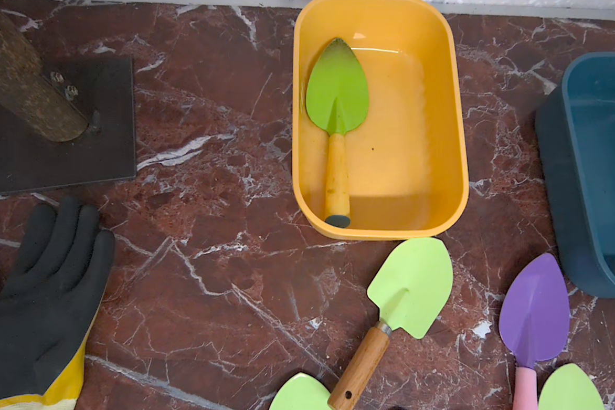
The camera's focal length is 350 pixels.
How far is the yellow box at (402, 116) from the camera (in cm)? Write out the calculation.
True span: about 17.5 cm
Edges: (293, 116), (462, 116)
Apparent span = 462 - 293 = 169 px
Depth = focal length * true span / apparent span = 350 * 17.5 / 169 = 36.2 cm
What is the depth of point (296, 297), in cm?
36.1
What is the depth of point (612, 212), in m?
0.40
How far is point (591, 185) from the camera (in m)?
0.41
